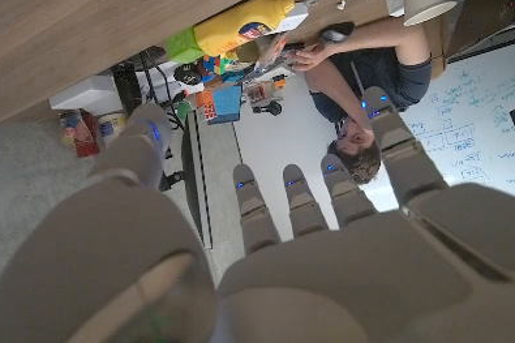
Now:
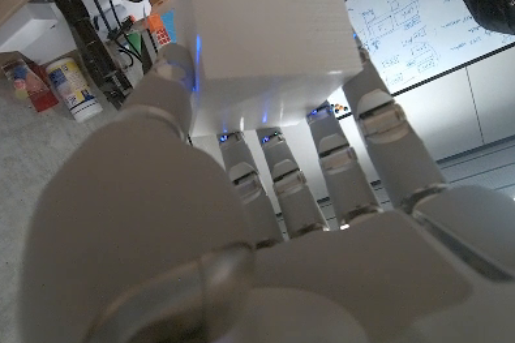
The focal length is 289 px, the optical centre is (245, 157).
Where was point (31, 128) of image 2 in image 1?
[68, 171]
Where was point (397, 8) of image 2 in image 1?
[449, 127]
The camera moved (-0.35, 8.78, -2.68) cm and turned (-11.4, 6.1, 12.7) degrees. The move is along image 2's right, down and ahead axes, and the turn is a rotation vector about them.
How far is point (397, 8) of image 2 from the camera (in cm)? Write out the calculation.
In image 1: (449, 127)
Lens distortion: small, but non-square pixels can throw off triangulation
Depth by eye ≈ 170.5 cm
